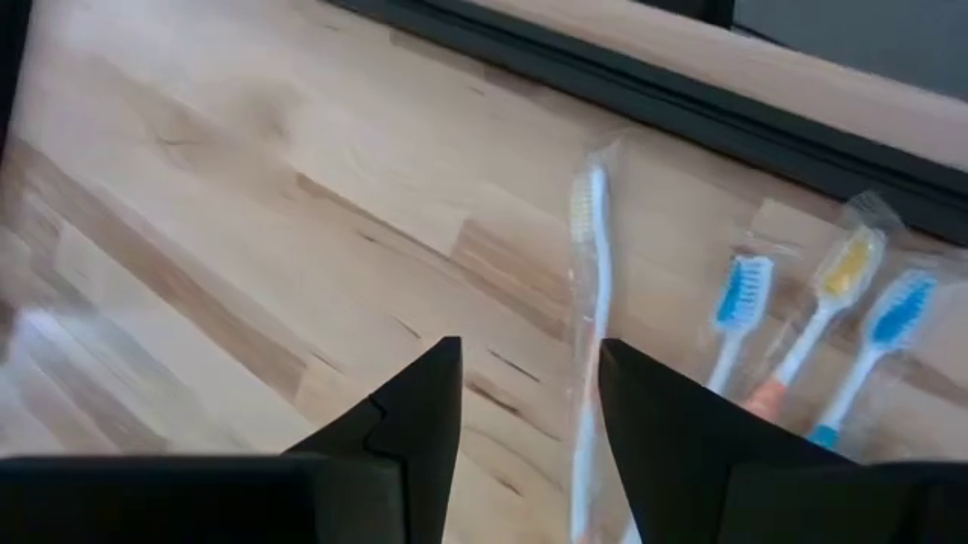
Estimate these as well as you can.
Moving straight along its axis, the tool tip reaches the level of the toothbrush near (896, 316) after 61 mm.
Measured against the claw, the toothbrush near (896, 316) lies right.
